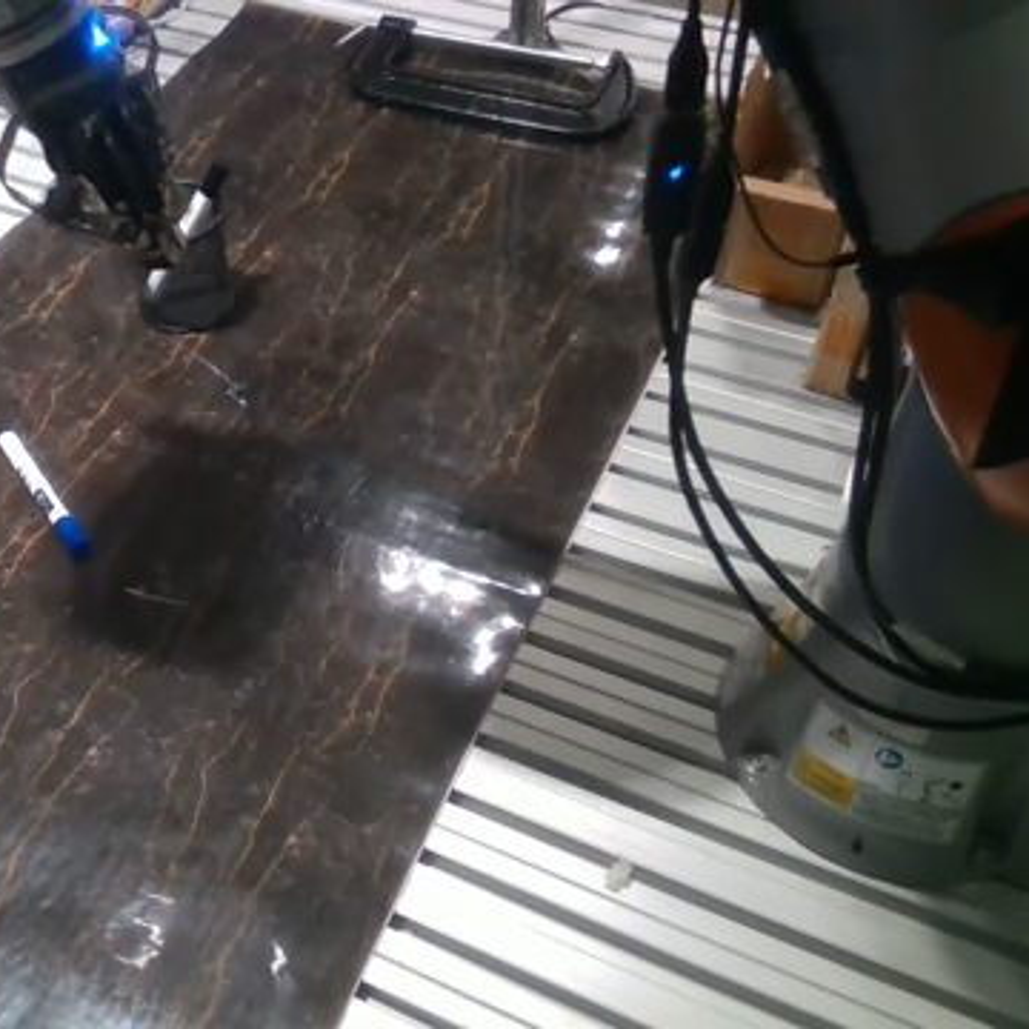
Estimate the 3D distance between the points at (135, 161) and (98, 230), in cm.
5.7
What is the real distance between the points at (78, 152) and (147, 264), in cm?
10.0
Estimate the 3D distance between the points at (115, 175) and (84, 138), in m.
0.030
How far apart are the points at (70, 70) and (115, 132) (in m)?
0.071
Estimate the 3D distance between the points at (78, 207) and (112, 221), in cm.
3.3
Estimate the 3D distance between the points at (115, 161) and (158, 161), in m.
0.053
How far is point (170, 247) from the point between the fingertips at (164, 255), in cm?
0.7
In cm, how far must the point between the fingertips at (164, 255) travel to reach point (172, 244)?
1.0
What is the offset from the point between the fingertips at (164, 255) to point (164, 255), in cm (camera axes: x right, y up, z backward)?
0.2, -0.4, 1.8
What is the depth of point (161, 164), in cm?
82.0
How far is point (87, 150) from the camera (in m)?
0.754
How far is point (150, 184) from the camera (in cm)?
81.0
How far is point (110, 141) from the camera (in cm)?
76.0
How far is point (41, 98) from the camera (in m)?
0.716
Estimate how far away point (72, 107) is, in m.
0.723
